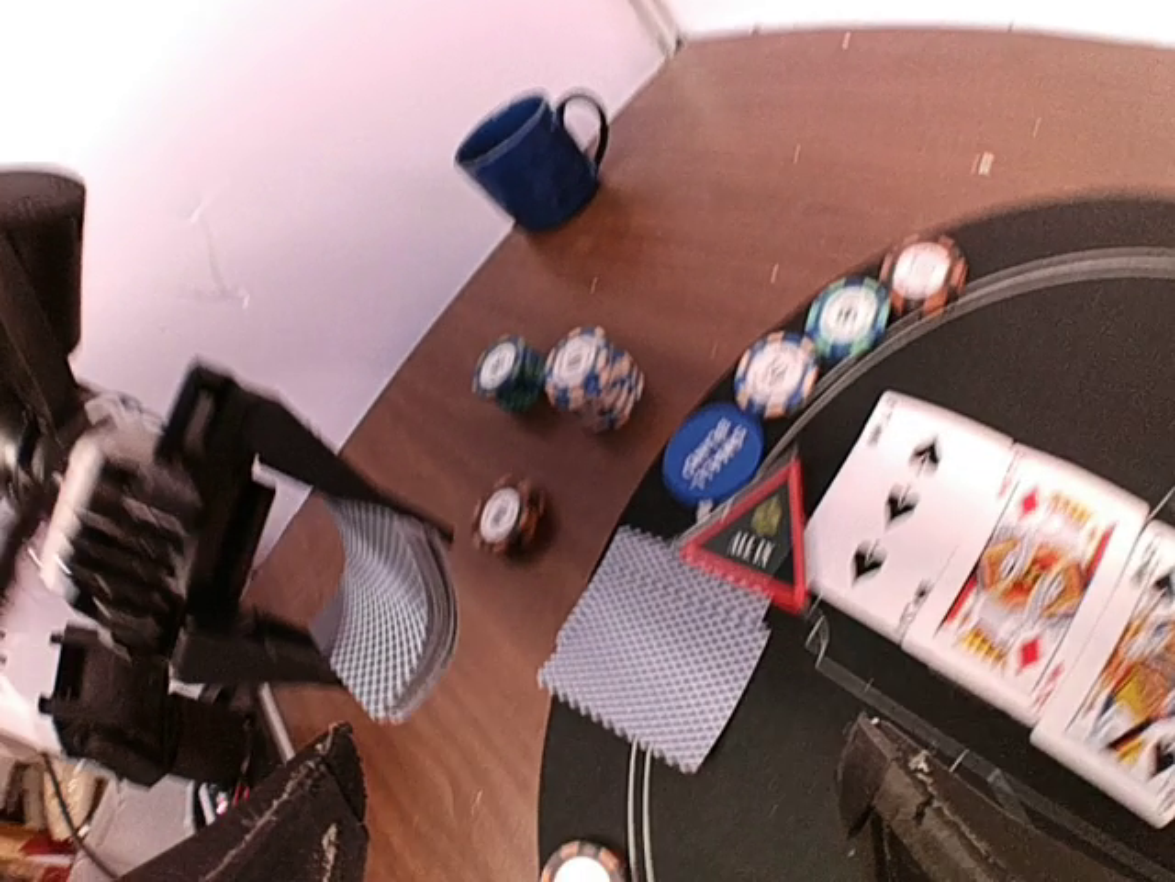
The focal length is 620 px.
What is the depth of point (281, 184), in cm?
44.4
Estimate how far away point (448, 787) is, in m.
0.267
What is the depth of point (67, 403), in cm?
16.3
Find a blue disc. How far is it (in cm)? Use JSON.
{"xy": [716, 451], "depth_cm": 27.9}
